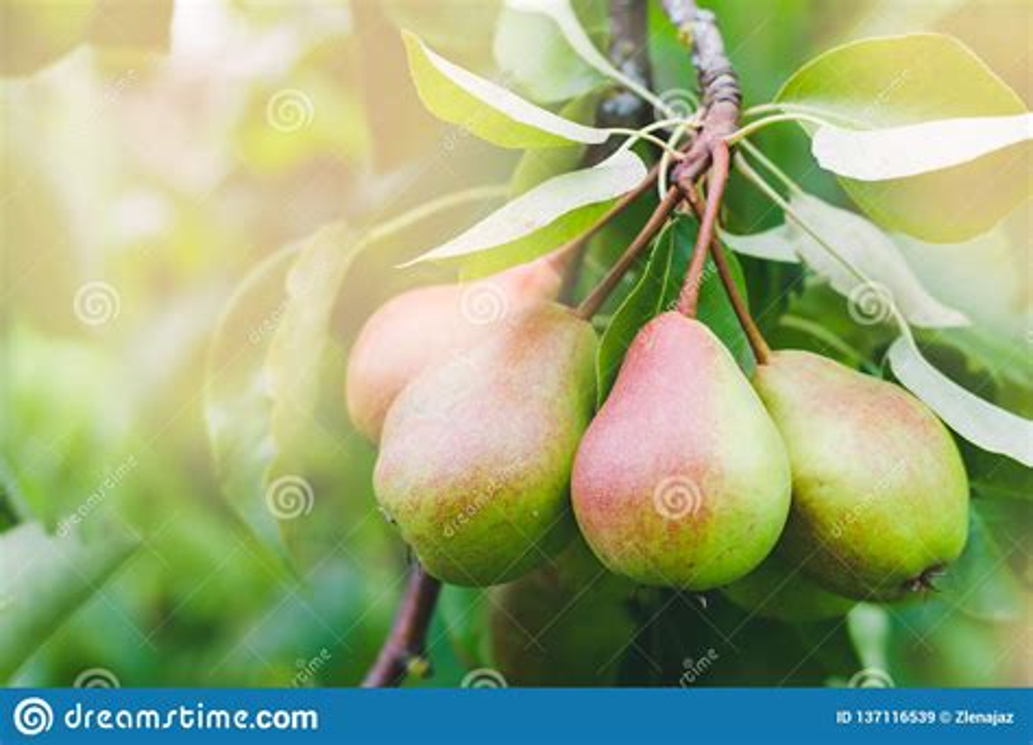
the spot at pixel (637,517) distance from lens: 0.534 meters
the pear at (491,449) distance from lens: 0.554 meters
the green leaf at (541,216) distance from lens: 0.573 meters
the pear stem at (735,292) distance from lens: 0.591 meters
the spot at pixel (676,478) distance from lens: 0.534 meters
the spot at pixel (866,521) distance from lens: 0.550 meters
